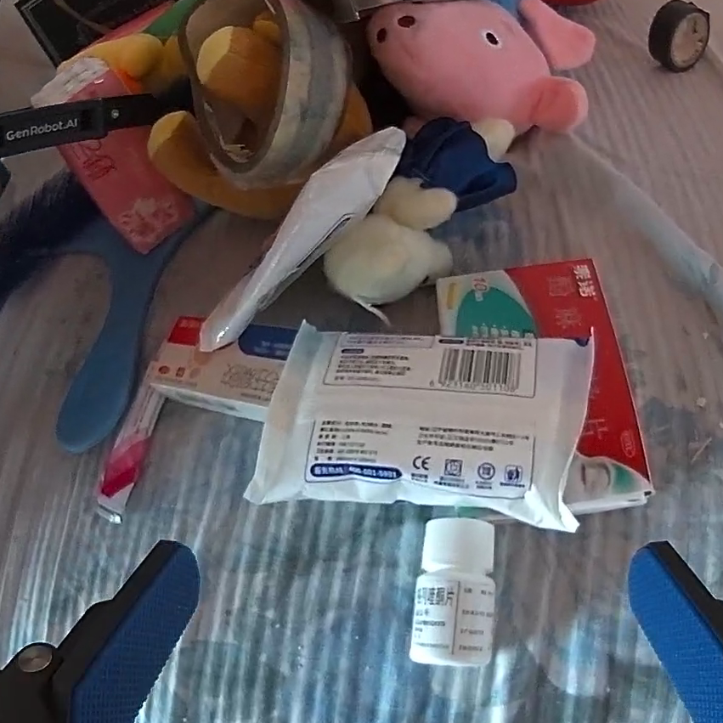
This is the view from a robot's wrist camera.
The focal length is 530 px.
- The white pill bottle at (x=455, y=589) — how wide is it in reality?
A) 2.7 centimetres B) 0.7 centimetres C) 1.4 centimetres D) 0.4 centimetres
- A
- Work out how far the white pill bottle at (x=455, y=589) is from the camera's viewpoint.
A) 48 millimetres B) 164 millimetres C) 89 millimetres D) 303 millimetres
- B
